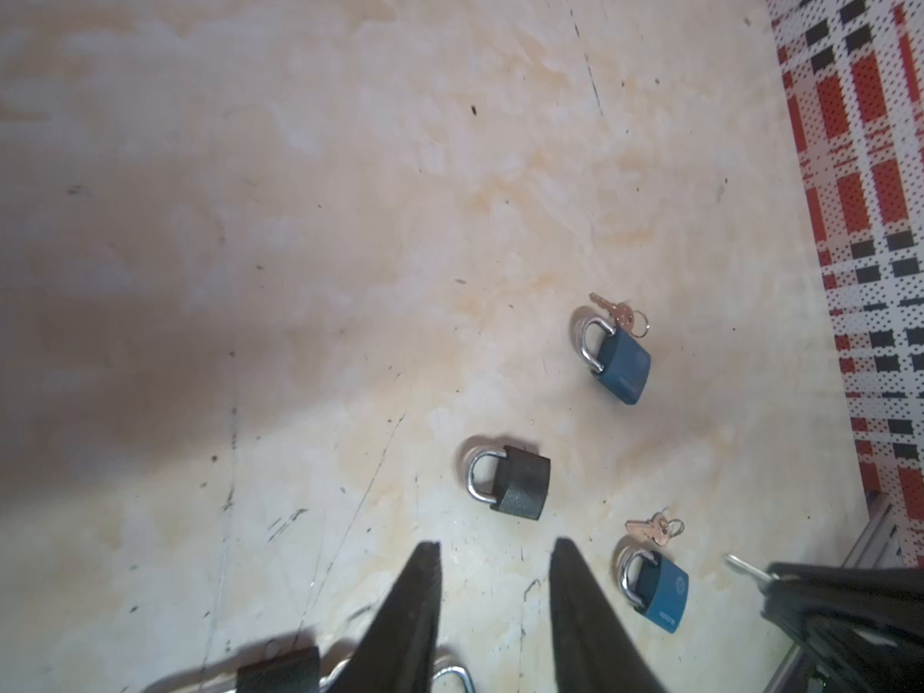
find the forward offset of the blue padlock at (657, 598) from the fingertips along the approach axis
[inches]
Roughly 3.6 inches.

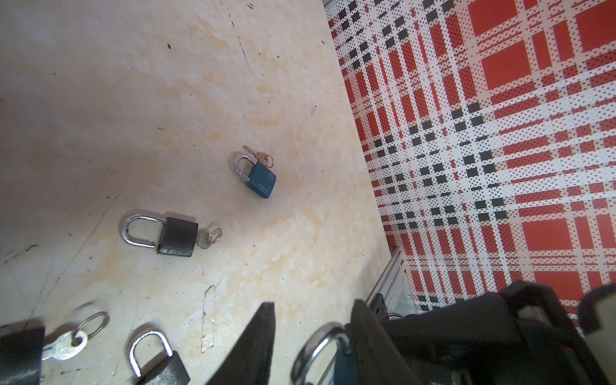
find the forward offset of the dark padlock at (178, 235) from the fingertips along the approach axis
[inches]
Roughly 4.2 inches.

